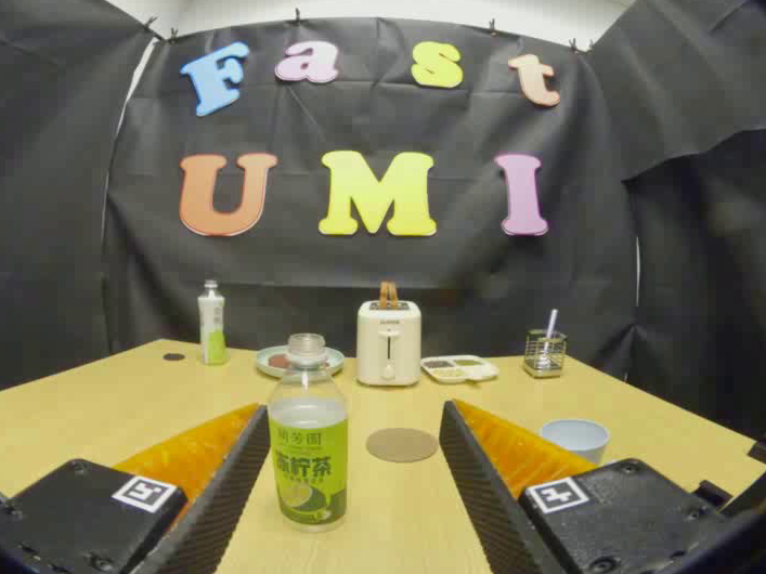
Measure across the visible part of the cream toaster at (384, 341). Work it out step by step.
Physical size ~ 11.9 cm
Edges: (358, 341), (420, 341)
Size in the image = 420 - 358 = 62 px
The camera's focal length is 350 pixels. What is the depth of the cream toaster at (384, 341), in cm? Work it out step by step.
Distance = focal length * physical size / size in the image = 350 * 11.9 / 62 = 67.2 cm
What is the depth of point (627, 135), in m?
0.858
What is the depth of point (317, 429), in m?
0.207
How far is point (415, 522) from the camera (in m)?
0.227
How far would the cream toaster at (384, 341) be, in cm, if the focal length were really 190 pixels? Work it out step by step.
Distance = focal length * physical size / size in the image = 190 * 11.9 / 62 = 36.5 cm
